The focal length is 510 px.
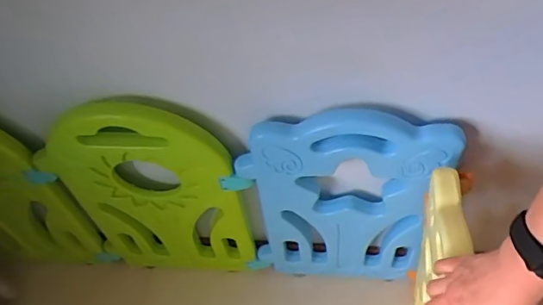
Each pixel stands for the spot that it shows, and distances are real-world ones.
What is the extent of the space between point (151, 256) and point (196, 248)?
0.396 ft

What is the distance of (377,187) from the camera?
1.007m

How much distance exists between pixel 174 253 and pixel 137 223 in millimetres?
166

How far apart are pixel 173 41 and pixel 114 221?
1.809 ft

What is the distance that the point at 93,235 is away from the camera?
1153mm

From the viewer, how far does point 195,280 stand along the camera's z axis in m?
1.261

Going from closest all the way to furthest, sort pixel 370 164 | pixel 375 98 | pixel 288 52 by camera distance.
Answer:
pixel 288 52 < pixel 375 98 < pixel 370 164

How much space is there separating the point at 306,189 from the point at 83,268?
678 millimetres

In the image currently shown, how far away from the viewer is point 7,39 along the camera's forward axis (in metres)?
0.704

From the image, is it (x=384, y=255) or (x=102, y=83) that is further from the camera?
(x=384, y=255)

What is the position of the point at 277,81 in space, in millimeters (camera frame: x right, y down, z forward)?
(9, -102, 728)

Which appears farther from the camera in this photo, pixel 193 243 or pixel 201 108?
pixel 193 243

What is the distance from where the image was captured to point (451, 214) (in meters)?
0.672

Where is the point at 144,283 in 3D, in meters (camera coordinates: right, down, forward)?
(-0.314, 0.323, 1.257)

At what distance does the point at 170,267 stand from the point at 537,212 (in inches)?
39.08

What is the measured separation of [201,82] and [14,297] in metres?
0.812

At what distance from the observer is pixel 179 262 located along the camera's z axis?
1.249 metres

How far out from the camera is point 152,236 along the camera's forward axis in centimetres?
115.3

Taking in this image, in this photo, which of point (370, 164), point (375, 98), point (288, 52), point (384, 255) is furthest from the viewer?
point (384, 255)

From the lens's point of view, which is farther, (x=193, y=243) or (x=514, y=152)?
(x=193, y=243)

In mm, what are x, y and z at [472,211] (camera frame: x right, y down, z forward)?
(385, 113, 972)

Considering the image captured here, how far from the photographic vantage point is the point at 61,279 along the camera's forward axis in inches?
49.38

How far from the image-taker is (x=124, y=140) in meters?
0.830
